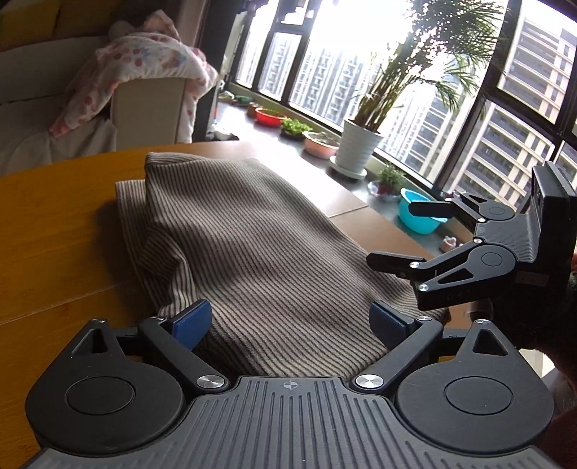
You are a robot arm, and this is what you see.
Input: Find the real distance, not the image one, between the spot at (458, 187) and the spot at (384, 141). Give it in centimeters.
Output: 72.5
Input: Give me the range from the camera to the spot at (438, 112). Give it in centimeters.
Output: 169.8
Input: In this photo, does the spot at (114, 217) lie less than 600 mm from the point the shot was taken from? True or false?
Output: true
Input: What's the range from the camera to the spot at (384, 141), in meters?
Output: 2.075
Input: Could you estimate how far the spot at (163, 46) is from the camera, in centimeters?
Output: 57.2
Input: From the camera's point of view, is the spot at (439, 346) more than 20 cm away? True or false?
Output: false
